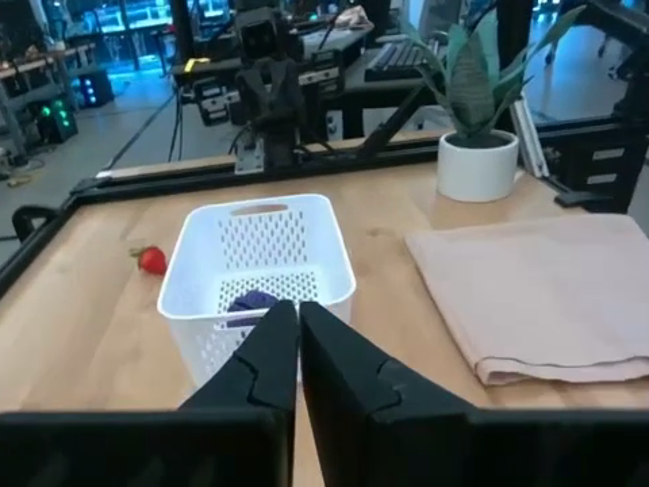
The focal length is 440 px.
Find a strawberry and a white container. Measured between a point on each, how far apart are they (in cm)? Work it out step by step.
Strawberry: pixel (150, 256), depth ~ 53.5 cm
White container: pixel (475, 169), depth ~ 57.0 cm
Difference across the image ~ 43.0 cm
Depth difference = 57.0 - 53.5 = 3.5 cm
Distance = sqrt(difference across the image**2 + depth difference**2) = sqrt(43.0**2 + 3.5**2) = 43.1 cm
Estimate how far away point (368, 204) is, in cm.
62.4
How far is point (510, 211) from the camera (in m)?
0.56
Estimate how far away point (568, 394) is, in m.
0.31
